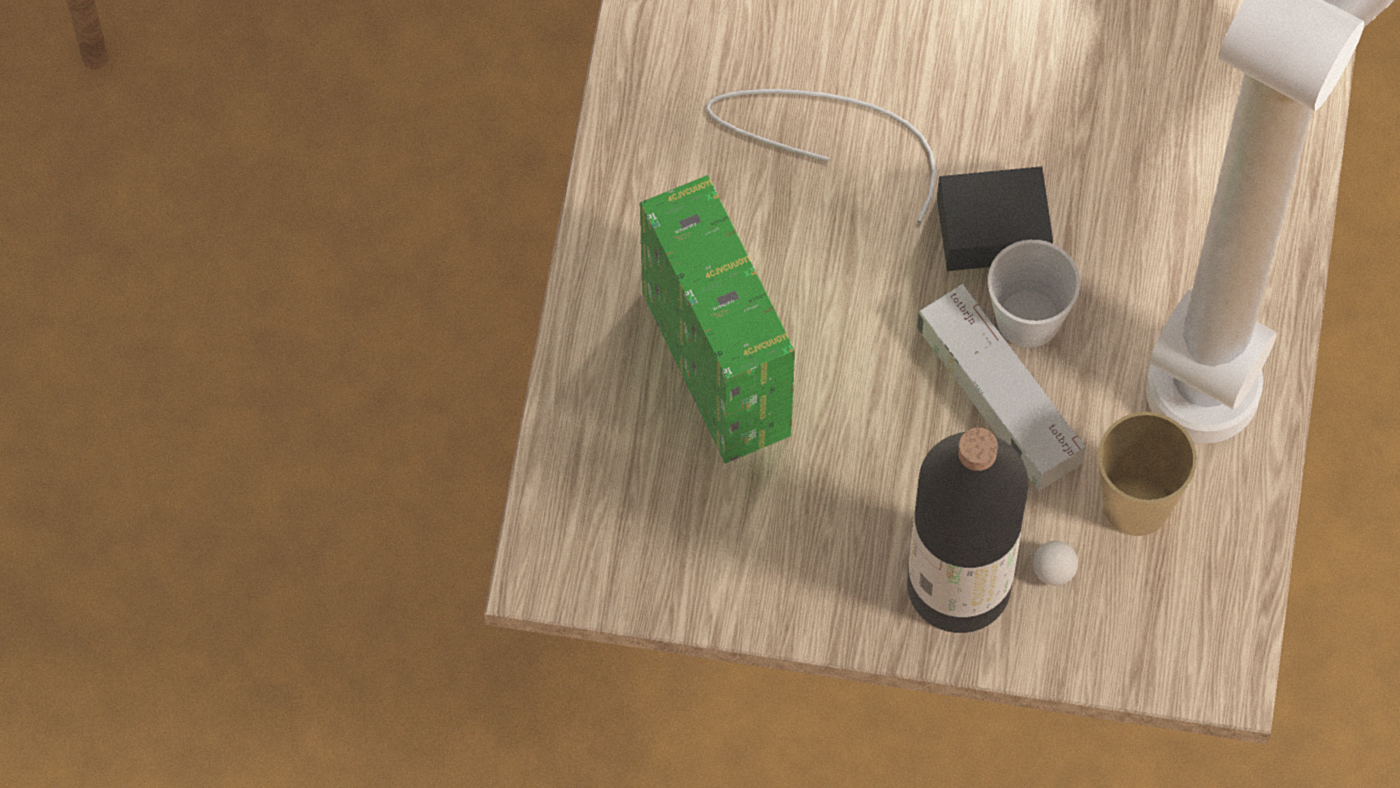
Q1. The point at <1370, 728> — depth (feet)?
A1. 16.0

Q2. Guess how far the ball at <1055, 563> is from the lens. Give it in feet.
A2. 13.5

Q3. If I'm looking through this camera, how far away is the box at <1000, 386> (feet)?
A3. 13.7

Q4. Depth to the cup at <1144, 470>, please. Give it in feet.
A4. 13.7

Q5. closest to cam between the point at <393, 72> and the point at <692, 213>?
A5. point at <692, 213>

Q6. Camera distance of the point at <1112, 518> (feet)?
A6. 13.6

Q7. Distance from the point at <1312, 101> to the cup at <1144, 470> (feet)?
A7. 2.1

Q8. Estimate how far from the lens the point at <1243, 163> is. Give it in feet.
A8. 12.4

